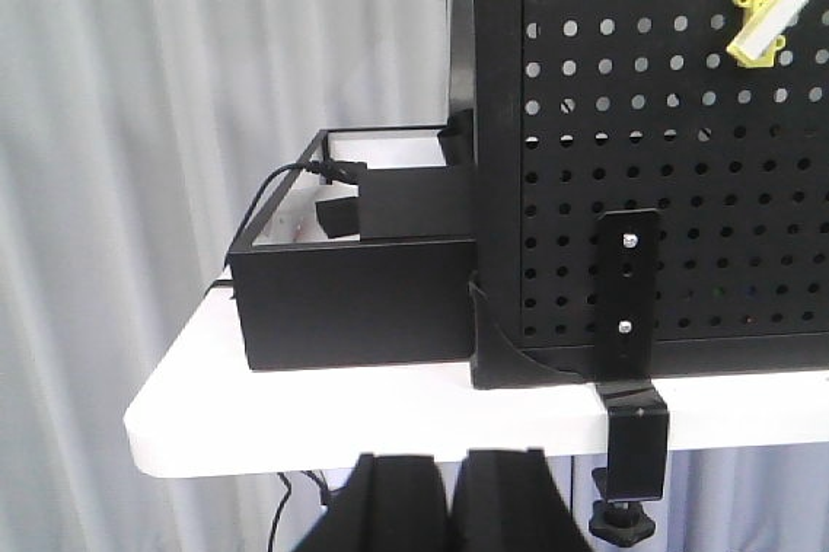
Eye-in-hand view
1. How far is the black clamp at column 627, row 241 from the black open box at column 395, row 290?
4.9 inches
